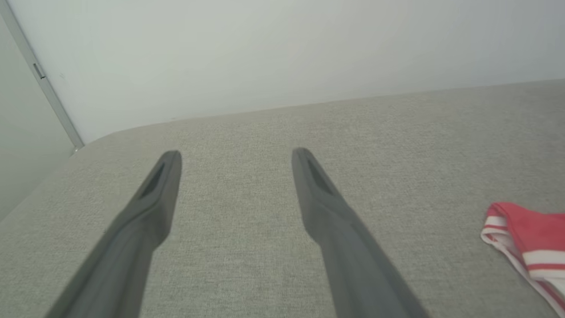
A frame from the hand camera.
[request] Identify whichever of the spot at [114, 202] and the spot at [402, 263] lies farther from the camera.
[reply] The spot at [114, 202].
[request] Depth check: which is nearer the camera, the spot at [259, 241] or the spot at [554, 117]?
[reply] The spot at [259, 241].
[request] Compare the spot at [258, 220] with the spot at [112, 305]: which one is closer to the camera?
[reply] The spot at [112, 305].
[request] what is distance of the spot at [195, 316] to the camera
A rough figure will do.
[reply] Roughly 20 centimeters.
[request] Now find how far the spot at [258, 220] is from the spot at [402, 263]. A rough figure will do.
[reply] Roughly 12 centimeters.
